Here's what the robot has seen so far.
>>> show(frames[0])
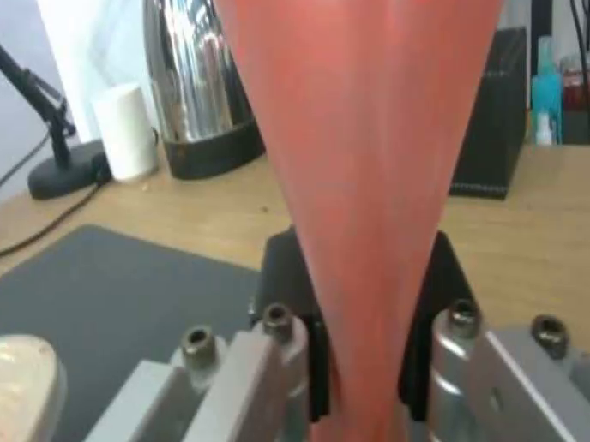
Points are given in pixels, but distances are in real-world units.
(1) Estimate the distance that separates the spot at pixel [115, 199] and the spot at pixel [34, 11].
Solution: 24.1 inches
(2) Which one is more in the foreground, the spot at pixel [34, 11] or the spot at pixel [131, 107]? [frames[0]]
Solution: the spot at pixel [131, 107]
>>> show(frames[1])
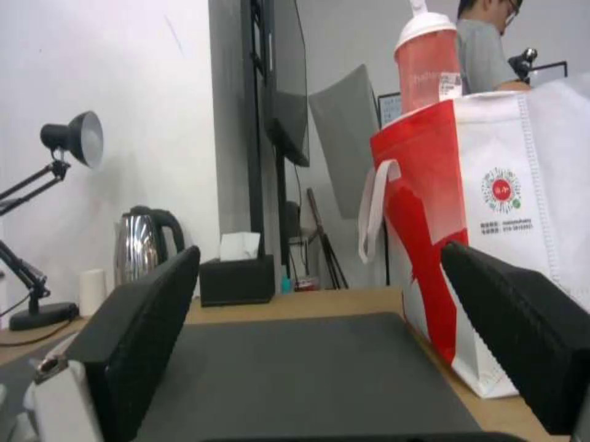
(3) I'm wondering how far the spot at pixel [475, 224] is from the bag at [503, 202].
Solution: 1.5 inches
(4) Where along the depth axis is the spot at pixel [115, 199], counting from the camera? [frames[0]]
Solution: 23.7 inches
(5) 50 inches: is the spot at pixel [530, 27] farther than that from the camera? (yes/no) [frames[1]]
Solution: yes
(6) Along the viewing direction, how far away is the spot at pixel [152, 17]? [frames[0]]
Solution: 20.6 inches
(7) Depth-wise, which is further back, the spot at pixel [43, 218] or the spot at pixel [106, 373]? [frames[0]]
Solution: the spot at pixel [43, 218]
